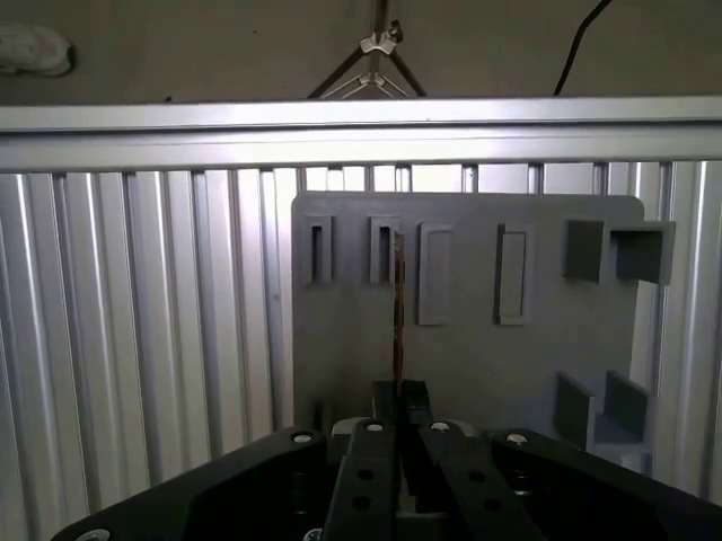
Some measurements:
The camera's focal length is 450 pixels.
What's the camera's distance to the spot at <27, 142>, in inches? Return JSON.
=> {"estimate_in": 10.0}
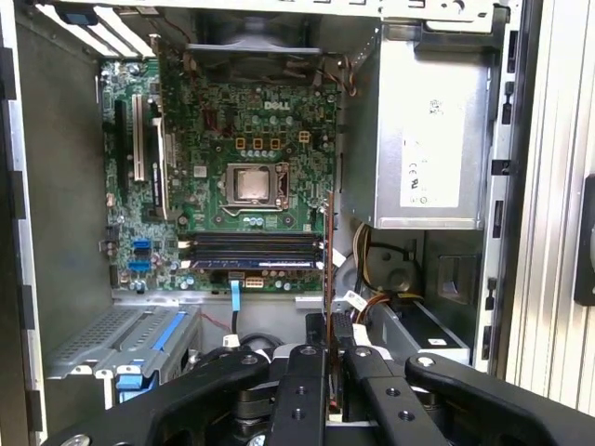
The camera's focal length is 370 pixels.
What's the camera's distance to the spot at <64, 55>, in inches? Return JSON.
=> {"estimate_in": 12.6}
